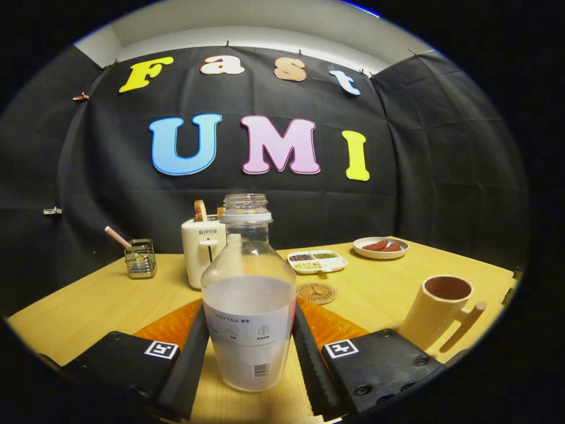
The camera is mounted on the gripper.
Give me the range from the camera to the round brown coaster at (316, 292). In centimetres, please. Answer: ~35.5cm
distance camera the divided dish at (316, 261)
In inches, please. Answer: ~19.8in
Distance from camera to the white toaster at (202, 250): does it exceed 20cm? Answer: yes
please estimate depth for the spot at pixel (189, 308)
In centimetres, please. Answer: ~10.7cm
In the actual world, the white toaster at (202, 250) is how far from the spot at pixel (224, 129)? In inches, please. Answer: ~22.9in
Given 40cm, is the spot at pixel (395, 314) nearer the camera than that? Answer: yes
